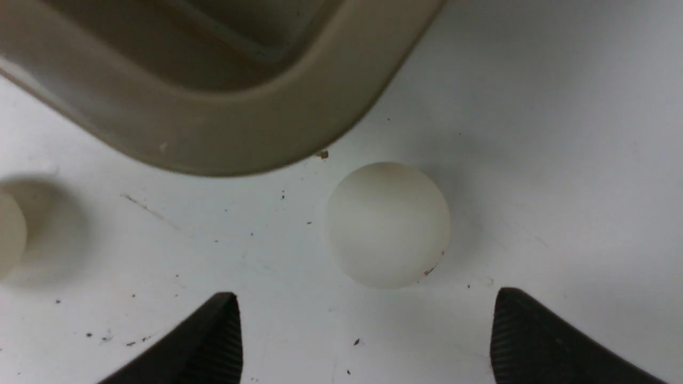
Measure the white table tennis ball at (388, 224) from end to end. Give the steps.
True size ~ 4.5 cm
Edge pixels: (388, 162), (388, 287)
Apparent size = 287 - 162 = 125 px
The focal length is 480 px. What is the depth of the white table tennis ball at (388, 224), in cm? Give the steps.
Depth = focal length * true size / apparent size = 480 * 4.5 / 125 = 17.3 cm
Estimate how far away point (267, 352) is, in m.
0.174
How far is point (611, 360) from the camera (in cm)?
8.2
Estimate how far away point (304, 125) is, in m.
0.082
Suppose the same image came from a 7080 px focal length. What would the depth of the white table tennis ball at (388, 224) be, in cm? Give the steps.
Depth = focal length * true size / apparent size = 7080 * 4.5 / 125 = 254.9 cm
